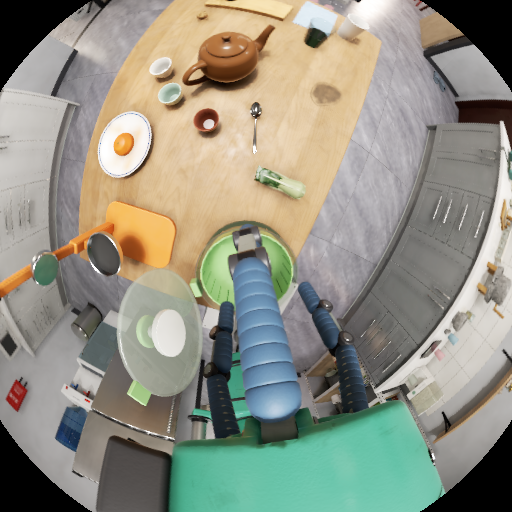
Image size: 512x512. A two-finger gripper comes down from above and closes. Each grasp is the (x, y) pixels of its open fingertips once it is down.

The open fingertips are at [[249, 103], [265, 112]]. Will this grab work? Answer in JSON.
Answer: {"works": true}

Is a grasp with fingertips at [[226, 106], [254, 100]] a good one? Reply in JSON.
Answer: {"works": false, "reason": "slips"}

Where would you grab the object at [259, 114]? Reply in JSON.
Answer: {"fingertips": [[245, 107], [266, 114]]}

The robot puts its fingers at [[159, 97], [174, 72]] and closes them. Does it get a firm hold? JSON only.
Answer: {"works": false, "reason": "finger_hits_object"}

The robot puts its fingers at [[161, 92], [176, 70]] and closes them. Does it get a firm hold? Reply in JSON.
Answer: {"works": false, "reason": "finger_hits_object"}

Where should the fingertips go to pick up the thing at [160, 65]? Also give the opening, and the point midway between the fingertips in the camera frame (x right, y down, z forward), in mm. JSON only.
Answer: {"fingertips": [[151, 79], [176, 62]], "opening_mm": 80, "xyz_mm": [-241, -484, 257]}

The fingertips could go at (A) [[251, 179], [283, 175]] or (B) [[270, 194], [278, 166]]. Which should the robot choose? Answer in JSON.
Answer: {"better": "B", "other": "slips"}

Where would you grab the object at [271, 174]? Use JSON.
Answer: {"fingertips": [[275, 193], [283, 171]]}

